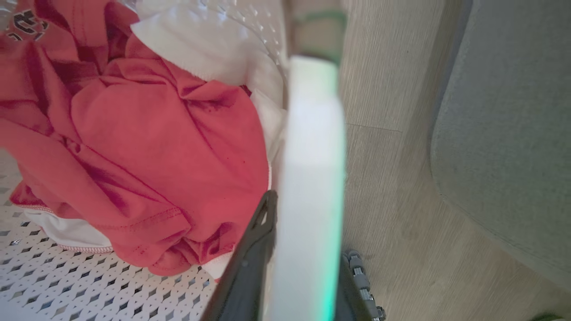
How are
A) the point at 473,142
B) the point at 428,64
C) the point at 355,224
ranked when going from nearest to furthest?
the point at 473,142 → the point at 428,64 → the point at 355,224

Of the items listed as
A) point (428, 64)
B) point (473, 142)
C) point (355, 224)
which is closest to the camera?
point (473, 142)

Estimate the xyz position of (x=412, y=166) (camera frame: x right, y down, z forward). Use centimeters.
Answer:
(22.7, 1.2, 38.8)

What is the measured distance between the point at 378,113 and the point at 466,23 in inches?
6.34

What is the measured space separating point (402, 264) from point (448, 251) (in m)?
0.094

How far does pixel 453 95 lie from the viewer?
229 mm

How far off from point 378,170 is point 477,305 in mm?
416

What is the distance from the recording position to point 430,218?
0.419 meters

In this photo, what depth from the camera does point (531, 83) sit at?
0.491 feet

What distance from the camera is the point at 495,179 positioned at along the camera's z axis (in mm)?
166

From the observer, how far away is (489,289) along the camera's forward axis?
0.465 m

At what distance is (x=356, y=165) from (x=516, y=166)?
24.6cm

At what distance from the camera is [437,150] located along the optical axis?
0.240 meters

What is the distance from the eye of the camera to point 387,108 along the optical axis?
0.367 m

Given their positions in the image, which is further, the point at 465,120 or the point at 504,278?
the point at 504,278

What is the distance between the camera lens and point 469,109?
0.203 m

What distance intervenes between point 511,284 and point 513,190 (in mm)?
527

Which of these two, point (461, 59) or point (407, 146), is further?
point (407, 146)

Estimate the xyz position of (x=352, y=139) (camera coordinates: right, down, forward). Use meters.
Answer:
(0.119, -0.035, 0.385)

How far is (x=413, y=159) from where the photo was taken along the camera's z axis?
15.10 inches

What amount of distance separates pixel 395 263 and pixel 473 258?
161 millimetres

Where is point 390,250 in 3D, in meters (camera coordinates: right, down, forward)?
(0.214, 0.185, 0.443)

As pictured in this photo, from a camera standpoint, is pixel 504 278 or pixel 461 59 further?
pixel 504 278
